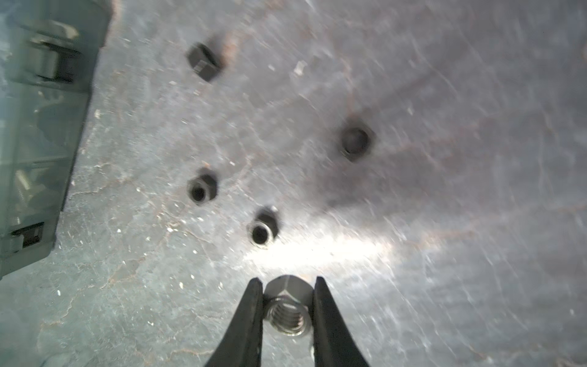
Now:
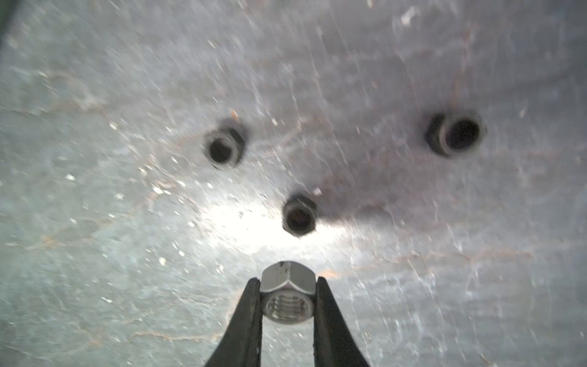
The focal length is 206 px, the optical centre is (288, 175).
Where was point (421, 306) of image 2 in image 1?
[389, 299]
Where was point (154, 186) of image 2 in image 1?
[167, 227]
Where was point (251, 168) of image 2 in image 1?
[225, 200]
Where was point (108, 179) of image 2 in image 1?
[140, 227]
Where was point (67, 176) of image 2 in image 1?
[117, 230]
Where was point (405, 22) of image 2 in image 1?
[299, 72]
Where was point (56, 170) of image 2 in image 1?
[111, 227]
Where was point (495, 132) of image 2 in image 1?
[393, 130]
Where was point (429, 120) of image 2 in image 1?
[338, 135]
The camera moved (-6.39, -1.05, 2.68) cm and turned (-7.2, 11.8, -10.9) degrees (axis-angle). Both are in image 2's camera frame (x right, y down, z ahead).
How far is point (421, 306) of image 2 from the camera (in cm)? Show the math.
Match in image 1: (389, 299)
Lens distortion: small, but non-square pixels can throw off triangulation
Depth ≈ 13.6 cm
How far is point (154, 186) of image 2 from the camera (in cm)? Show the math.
Match in image 1: (167, 227)
Lens distortion: small
Without the rotation = (167, 227) rotated by (7.2, -11.8, 10.9) degrees = (97, 175)
Parallax in x = 97 − 154 = -57 px
Pixels from centre = 97 − 288 = -191 px
Depth = (focal length × move right − pixels from centre × move ahead) / parallax = (206 × (-6.39) − (-191) × 2.68) / (-57) = (-1316.34 − (-511.88)) / (-57) = -804.46 / (-57) = 14.1 cm
